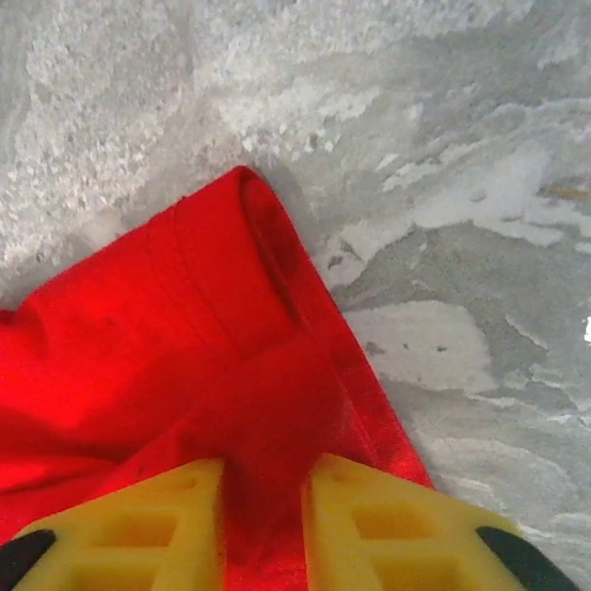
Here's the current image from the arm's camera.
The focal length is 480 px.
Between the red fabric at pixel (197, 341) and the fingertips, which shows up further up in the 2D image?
The red fabric at pixel (197, 341) is further up in the 2D image.
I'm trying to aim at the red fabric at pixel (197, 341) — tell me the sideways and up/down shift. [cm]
Adjust 1 cm left and 2 cm up.
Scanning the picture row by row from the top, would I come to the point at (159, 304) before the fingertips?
Yes.
